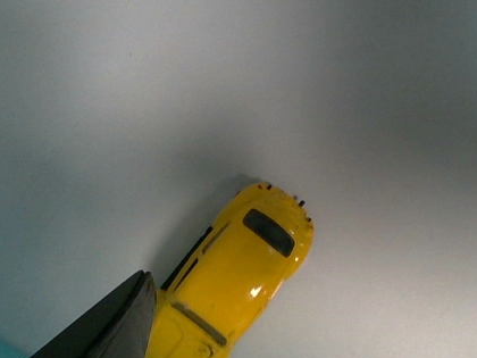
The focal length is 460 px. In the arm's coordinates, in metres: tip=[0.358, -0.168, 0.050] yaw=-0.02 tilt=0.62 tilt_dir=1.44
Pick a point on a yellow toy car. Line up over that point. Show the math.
Yellow toy car: at (227, 288)
Going straight down, the gripper lands at: (288, 248)
Gap right in the picture ~ -0.025 m
Gap up in the picture ~ -0.015 m
Picture right, in the arm's axes = (cos(yaw), sin(yaw)) = (cos(-0.02), sin(-0.02)) = (1.000, -0.020)
Picture up, in the arm's axes = (-sin(yaw), cos(yaw)) = (0.020, 1.000)
Move = gap right * picture right + gap up * picture up = -0.025 * (1.000, -0.020) + (-0.015) * (0.020, 1.000) = (-0.025, -0.014) m
Target = tip + move = (0.358, -0.168) + (-0.025, -0.014) = (0.333, -0.182) m
Length of the move = sqrt((-0.025)**2 + (-0.014)**2) = 0.029 m
Lined up to begin with (within 0.02 m)? 0.029 >= 0.02, so no
